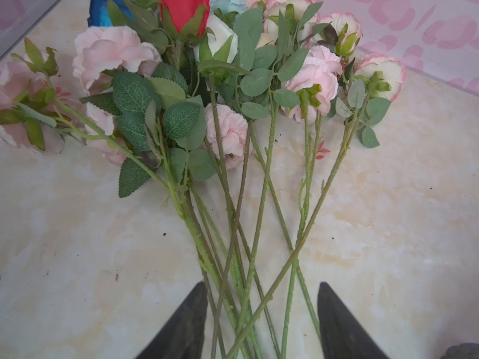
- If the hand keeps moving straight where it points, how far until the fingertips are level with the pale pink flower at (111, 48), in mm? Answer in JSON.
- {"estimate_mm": 145}
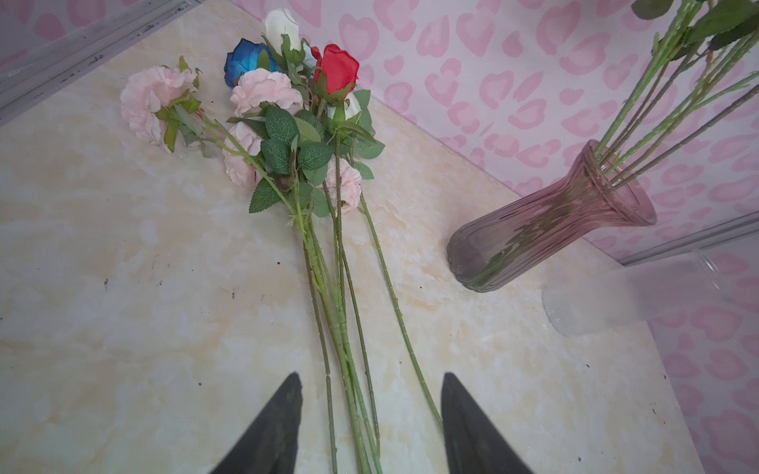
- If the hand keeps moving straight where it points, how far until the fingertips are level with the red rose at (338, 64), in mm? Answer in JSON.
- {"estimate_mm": 296}
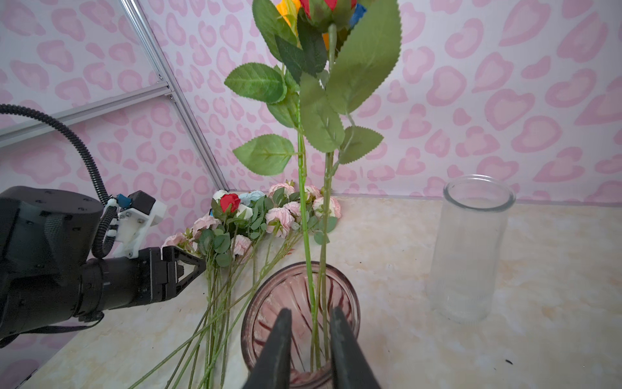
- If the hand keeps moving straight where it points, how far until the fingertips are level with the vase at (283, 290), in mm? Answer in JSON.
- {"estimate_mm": 85}
